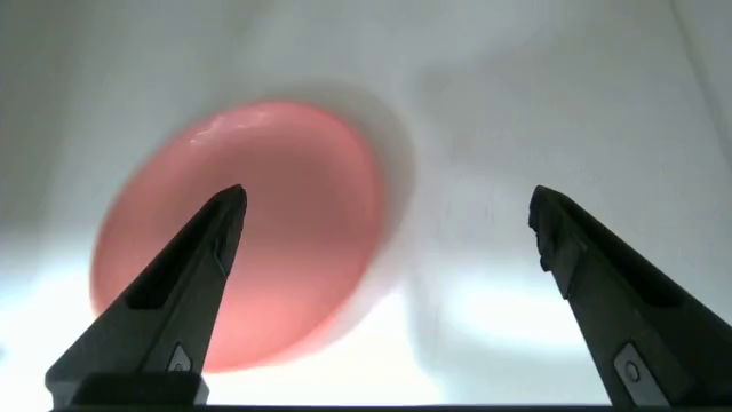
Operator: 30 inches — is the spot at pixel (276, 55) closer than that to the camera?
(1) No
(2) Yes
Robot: (2)
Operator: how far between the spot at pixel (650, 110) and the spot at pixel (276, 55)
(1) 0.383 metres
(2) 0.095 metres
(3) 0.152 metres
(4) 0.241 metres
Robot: (4)
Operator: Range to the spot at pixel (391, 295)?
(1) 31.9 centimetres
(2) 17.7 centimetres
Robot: (2)
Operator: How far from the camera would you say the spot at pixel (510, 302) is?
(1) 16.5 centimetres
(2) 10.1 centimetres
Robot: (1)
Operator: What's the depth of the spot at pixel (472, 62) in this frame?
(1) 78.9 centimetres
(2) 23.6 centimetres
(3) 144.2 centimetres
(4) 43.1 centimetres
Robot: (2)
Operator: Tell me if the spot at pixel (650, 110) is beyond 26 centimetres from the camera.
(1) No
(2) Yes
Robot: (1)
